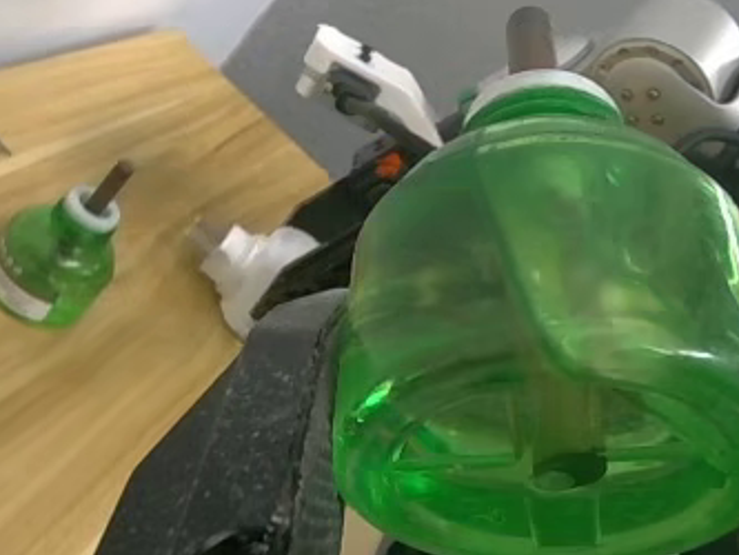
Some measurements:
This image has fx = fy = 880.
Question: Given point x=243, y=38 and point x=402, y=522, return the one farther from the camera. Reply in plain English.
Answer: point x=243, y=38

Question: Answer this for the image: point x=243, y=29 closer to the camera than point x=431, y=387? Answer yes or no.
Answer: No

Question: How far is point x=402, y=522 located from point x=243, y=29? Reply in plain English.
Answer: About 73.7 cm apart.

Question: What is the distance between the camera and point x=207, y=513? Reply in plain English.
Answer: Its depth is about 6.5 cm.

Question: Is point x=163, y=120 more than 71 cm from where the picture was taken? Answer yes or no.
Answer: No

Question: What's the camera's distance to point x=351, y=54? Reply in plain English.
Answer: Roughly 38.6 cm.

